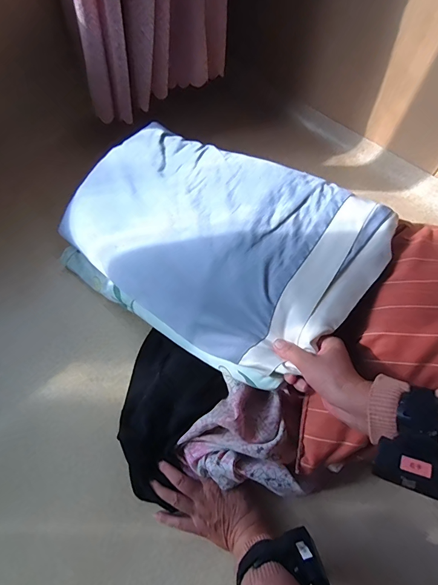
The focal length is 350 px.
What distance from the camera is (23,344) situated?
2.042 feet

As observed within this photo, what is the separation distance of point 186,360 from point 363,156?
662mm

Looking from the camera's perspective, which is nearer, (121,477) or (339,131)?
(121,477)

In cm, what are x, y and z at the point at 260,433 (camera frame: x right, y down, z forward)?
(5.8, 19.7, 48.7)

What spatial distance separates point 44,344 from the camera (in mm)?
631

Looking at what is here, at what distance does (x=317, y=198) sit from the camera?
1.711 ft

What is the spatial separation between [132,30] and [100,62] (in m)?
0.088

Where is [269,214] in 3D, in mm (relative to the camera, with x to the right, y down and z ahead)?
(74, -115, 514)

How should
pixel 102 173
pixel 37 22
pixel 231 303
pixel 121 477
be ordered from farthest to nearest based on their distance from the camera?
pixel 37 22
pixel 102 173
pixel 121 477
pixel 231 303

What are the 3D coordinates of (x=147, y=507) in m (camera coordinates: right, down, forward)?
(-0.107, 0.319, 0.519)

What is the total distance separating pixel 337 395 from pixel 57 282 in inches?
22.86

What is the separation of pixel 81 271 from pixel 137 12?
0.496 m

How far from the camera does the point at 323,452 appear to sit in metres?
0.459

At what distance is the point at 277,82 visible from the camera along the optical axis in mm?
866

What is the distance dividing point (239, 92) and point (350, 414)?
32.76 inches

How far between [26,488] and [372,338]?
1.790 feet

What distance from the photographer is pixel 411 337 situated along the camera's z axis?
1.437 ft

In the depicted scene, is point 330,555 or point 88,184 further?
point 88,184

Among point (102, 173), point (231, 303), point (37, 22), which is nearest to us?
point (231, 303)

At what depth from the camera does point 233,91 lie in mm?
897

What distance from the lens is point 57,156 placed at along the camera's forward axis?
31.95 inches

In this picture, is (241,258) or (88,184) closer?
(241,258)

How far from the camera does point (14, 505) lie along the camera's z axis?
512 millimetres
